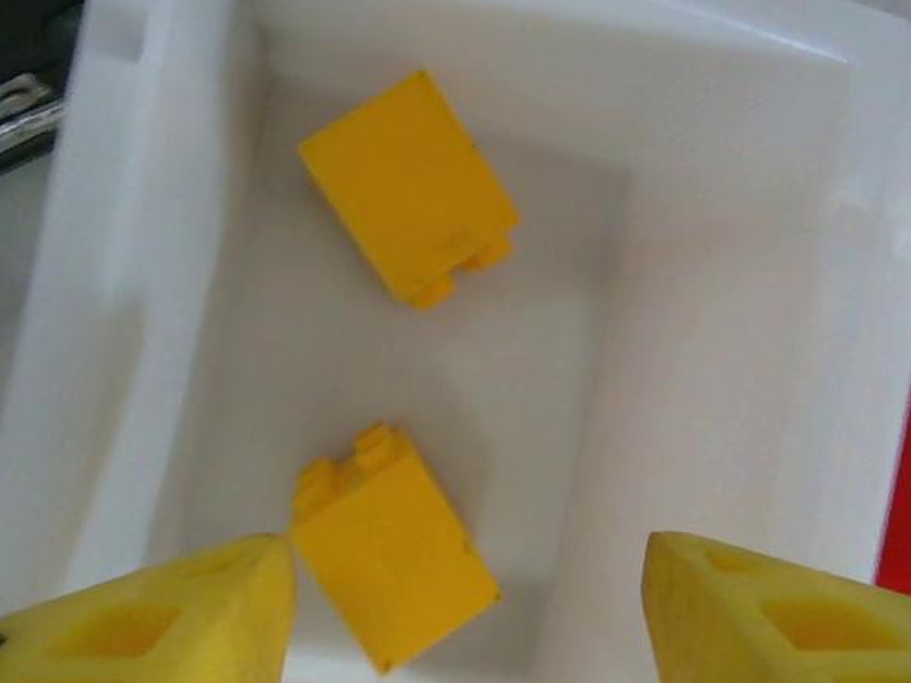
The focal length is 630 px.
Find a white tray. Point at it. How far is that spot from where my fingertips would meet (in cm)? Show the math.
Where the fingertips would meet: pixel (467, 567), depth ≈ 9.3 cm
White tray: pixel (728, 343), depth ≈ 11.7 cm
Forward = object depth − fingertip depth = 11.7 − 9.3 = 2.4 cm
Right of the fingertips ≈ 4.9 cm
Down from the fingertips ≈ -3.2 cm
Straight-line distance = √(forward² + right² + down²) = √(2.4² + 4.9² + (-3.2)²) = 6.3 cm
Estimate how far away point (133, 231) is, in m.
0.090
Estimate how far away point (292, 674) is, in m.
0.159
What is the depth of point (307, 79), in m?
0.145
